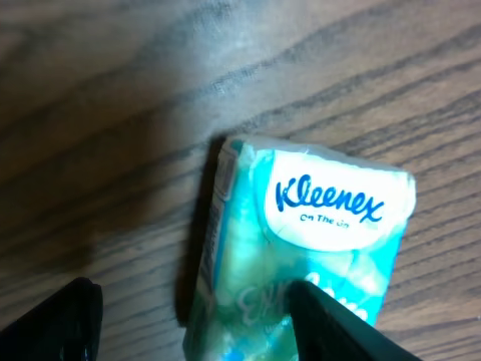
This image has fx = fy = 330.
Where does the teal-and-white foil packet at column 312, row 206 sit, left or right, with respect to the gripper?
right

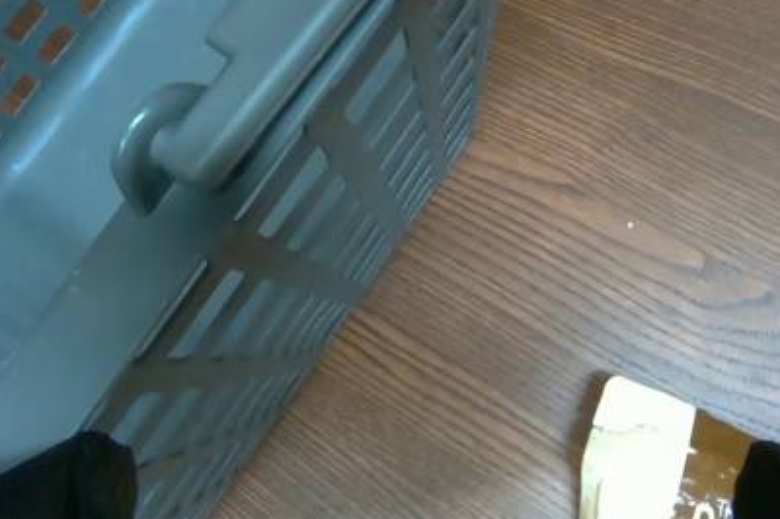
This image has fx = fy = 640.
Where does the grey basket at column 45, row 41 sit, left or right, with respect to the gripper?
left

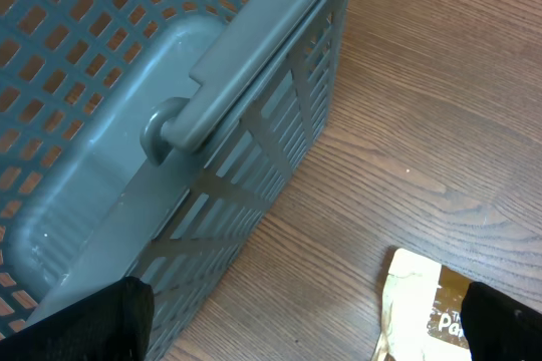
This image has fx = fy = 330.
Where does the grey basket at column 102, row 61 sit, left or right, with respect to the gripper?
left

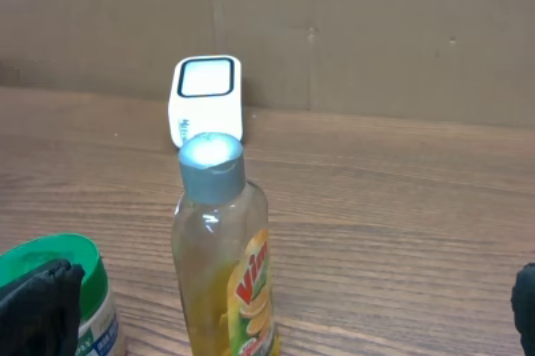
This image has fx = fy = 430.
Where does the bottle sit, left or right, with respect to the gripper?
left

